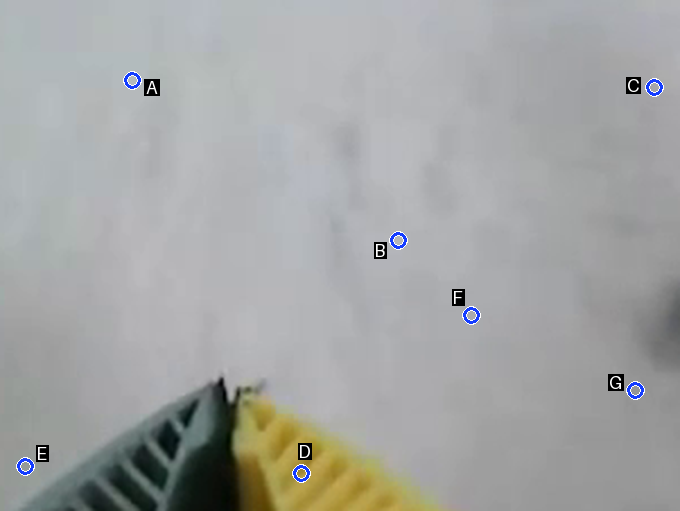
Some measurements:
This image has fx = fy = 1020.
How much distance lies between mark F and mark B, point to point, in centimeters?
2.5cm.
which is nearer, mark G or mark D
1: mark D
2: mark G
1
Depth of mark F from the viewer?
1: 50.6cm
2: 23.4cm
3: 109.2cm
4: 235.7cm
2
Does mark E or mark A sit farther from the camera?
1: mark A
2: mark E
1
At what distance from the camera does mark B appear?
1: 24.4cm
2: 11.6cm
1
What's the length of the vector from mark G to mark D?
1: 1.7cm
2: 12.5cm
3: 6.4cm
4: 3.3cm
2
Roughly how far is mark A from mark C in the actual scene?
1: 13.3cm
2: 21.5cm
1
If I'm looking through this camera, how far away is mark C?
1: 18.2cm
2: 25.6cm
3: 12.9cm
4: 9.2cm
2
